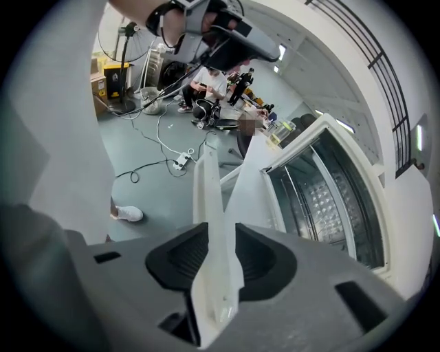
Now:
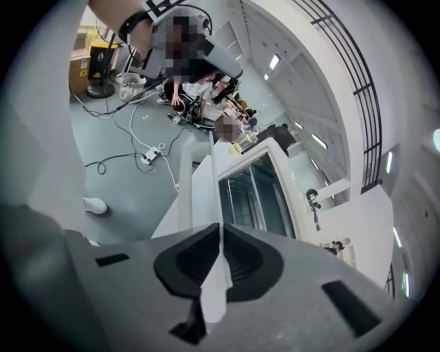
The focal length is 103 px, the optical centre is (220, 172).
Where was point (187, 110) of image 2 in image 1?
[209, 114]
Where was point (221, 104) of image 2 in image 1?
[237, 105]
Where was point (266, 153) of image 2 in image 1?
[325, 129]
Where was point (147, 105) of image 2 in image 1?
[170, 115]
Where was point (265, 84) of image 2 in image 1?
[277, 76]
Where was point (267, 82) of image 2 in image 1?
[278, 75]
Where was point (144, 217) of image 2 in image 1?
[181, 222]
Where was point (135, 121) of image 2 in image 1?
[161, 130]
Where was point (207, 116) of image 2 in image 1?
[228, 117]
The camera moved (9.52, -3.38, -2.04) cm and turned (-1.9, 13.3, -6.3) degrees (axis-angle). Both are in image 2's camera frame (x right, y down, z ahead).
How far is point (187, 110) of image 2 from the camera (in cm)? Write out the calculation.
Match in image 1: (209, 114)
Lens distortion: too large to triangulate
Depth ≈ 137.6 cm
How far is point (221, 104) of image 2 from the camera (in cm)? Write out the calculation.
Match in image 1: (237, 105)
Lens distortion: too large to triangulate
Depth ≈ 427.1 cm
